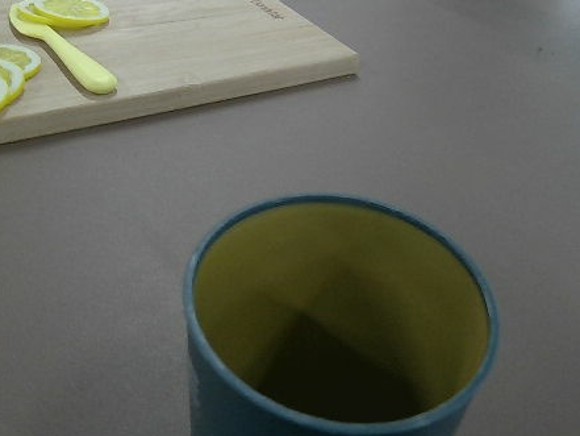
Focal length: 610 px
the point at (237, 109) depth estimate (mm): 422
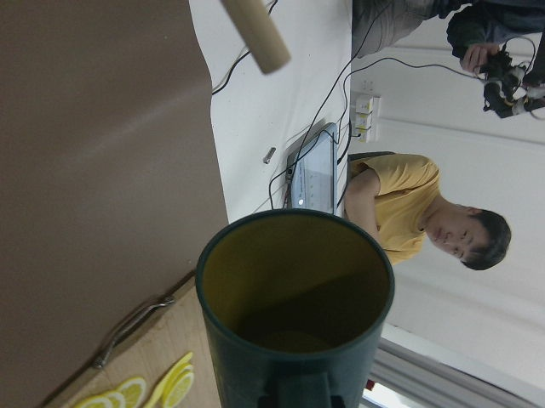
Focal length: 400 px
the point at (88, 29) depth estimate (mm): 328
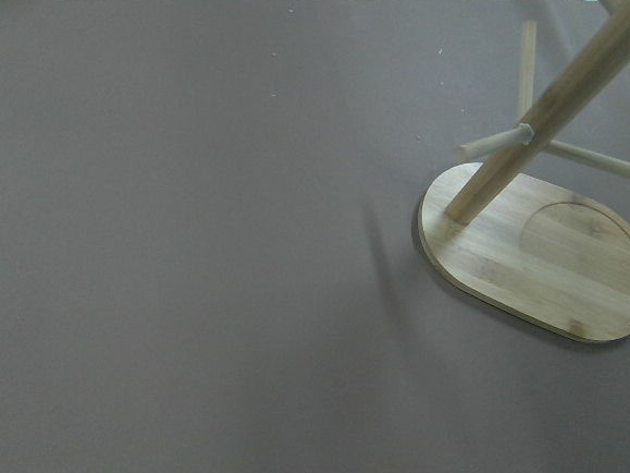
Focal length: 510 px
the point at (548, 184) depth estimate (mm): 472
